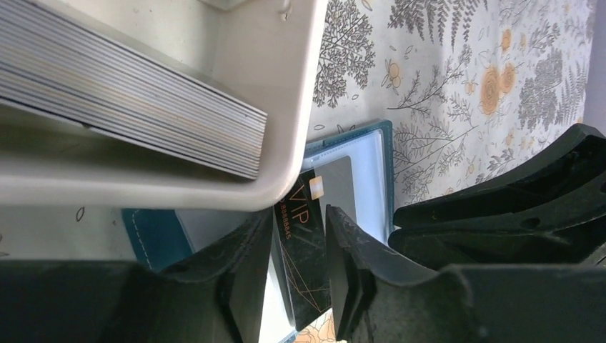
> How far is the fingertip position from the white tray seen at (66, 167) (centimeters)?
10.0
